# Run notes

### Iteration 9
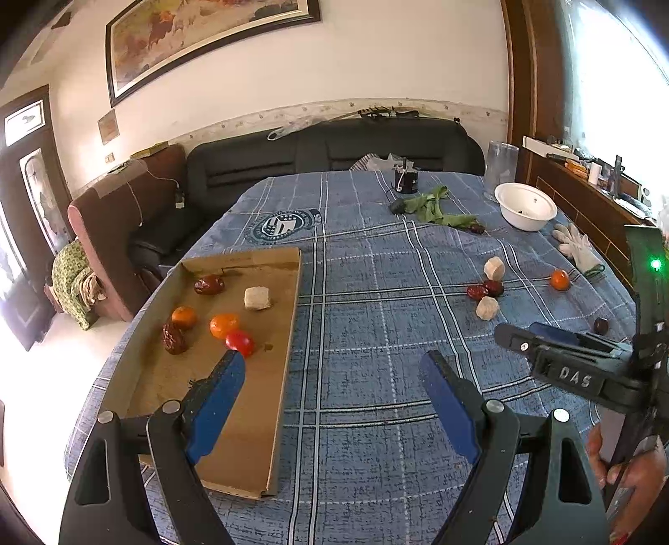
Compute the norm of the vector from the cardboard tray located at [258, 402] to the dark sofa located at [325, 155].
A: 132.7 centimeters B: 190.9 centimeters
A
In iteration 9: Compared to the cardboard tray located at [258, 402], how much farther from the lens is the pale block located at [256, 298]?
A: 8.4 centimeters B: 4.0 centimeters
A

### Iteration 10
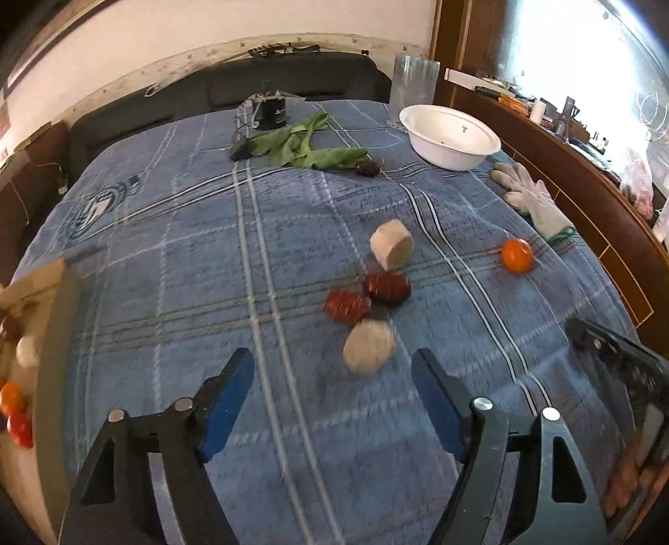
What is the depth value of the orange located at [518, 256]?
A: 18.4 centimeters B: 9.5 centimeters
A

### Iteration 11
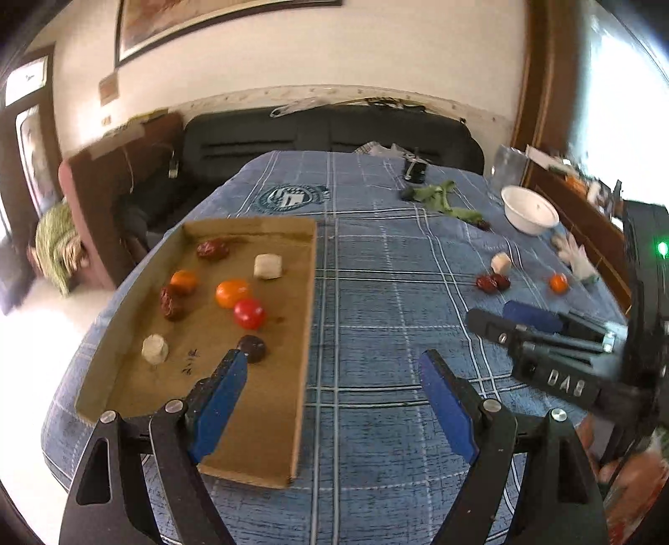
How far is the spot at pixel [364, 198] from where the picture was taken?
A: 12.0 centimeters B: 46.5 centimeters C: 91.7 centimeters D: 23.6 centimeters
B
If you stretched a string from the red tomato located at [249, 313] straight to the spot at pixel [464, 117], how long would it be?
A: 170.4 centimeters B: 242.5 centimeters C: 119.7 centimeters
A
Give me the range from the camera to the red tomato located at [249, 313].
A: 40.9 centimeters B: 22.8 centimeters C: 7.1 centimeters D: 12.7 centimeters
B
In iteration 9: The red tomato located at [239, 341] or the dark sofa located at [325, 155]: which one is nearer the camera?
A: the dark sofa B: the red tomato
B

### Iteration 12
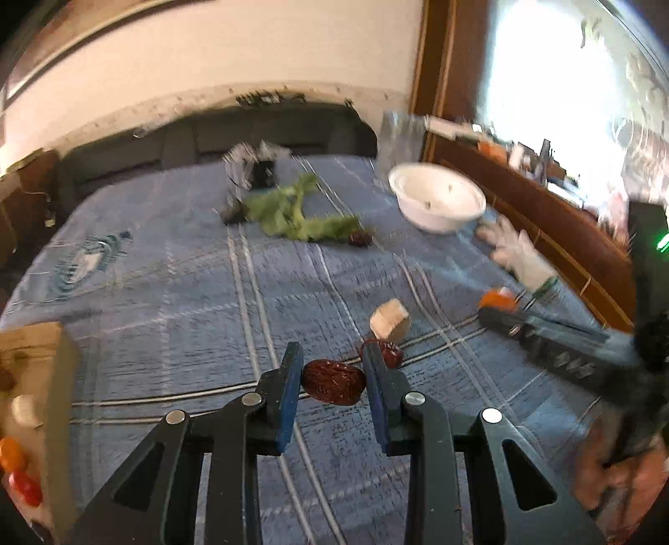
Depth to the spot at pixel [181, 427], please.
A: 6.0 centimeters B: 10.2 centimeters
A
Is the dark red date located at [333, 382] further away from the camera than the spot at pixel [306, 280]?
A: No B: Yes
A
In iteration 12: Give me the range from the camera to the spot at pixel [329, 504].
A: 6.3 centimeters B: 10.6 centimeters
B
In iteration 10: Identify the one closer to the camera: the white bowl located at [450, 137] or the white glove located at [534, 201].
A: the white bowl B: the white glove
B
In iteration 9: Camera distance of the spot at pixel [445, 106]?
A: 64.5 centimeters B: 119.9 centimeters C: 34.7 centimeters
B
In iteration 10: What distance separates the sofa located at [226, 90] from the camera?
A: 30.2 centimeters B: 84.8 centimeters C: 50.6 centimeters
B
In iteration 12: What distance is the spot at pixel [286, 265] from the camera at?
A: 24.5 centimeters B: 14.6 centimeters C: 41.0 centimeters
A
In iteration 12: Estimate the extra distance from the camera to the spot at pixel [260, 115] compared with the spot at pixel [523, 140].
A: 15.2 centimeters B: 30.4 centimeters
B
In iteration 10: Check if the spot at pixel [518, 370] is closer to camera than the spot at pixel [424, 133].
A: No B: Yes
B
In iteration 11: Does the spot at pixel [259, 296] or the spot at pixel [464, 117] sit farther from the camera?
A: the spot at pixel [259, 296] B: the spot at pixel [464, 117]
B
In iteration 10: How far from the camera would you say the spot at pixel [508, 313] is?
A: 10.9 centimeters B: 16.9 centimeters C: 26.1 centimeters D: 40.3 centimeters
B
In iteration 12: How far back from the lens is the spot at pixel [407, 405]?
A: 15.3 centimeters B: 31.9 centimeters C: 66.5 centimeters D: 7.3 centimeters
D
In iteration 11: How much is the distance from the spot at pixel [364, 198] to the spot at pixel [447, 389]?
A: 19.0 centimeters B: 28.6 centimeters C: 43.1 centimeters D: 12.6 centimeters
C
